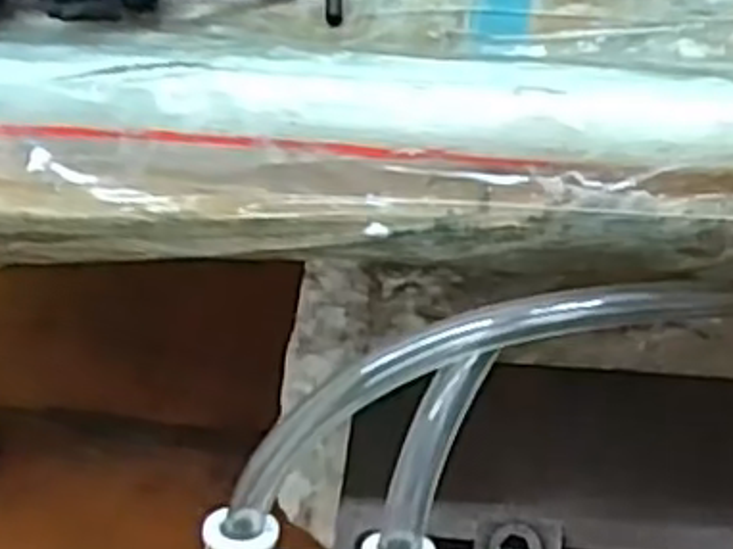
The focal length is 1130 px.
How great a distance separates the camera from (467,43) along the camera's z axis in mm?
259

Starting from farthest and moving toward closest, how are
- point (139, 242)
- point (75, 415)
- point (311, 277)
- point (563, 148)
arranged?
point (75, 415) → point (311, 277) → point (139, 242) → point (563, 148)

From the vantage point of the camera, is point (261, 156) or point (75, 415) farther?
point (75, 415)

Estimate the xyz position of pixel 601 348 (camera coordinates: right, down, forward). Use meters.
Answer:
(0.064, 0.020, 0.305)

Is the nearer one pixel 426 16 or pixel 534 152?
pixel 534 152

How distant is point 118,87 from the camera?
0.240m

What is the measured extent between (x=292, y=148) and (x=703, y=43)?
0.095 m

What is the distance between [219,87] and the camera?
236 millimetres

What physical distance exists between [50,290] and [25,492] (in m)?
0.082

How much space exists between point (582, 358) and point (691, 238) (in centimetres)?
9.1

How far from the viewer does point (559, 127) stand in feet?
0.713

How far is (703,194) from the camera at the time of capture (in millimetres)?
217

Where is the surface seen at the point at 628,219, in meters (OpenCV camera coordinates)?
(0.051, -0.011, 0.218)

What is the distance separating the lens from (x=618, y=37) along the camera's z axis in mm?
253

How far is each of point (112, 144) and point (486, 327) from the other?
8.7 centimetres

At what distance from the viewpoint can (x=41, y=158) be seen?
0.245 meters

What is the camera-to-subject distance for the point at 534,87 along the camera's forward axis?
8.67 inches

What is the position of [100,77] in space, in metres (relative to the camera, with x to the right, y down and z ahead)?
(-0.056, -0.042, 0.241)

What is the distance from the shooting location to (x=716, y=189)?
8.50 inches

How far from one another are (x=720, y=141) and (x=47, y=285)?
0.280 metres

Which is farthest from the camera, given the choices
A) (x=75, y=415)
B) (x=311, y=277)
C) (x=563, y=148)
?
(x=75, y=415)

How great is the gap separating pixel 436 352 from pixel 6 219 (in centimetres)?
9.7

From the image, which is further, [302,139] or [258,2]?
[258,2]
